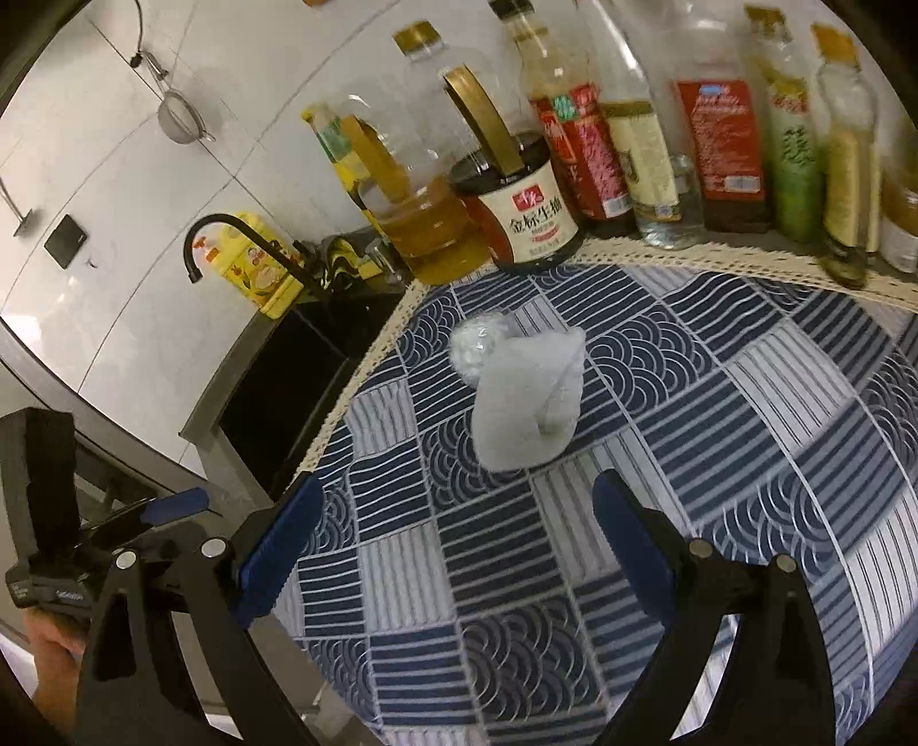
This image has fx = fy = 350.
Prompt: If someone viewed this photo upside down, would the white paper towel wad look lower than the black tap to them?
Options: no | yes
Response: no

Prompt: To reach the black tap starting at the white paper towel wad, which would be the wrong way to move in the image, right or left?
Options: right | left
Response: right

Prompt: Would light from a torch held at the white paper towel wad have to travel right or left across the picture to reach the black tap?
Options: left | right
Response: left

Prompt: If a photographer sorted just the white paper towel wad and the black tap into near and far layers, would the black tap go in the background or the foreground?
Options: the background | the foreground
Response: the background

